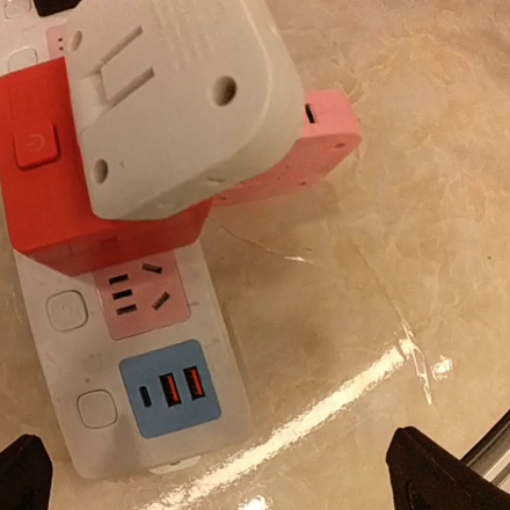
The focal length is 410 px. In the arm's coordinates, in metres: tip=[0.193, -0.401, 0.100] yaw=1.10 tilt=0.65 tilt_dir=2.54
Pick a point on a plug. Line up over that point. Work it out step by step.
Plug: pixel (186, 89)
Going straight down, the gripper lands at: (200, 412)
Gap right in the picture ≈ -0.008 m
Gap up in the picture ≈ 0.078 m
Picture right, in the arm's axes = (cos(yaw), sin(yaw)) = (cos(1.10), sin(1.10)) = (0.454, 0.891)
Picture up, in the arm's axes = (-sin(yaw), cos(yaw)) = (-0.891, 0.454)
Move = gap right × picture right + gap up × picture up = -0.008 × (0.454, 0.891) + 0.078 × (-0.891, 0.454) = (-0.073, 0.028) m
New position = tip + move = (0.193, -0.401) + (-0.073, 0.028) = (0.120, -0.373) m
Distance to move = √((-0.073)² + 0.028²) = 0.078 m
Lined up before the move (within 0.02 m)? 0.078 ≥ 0.02, so no
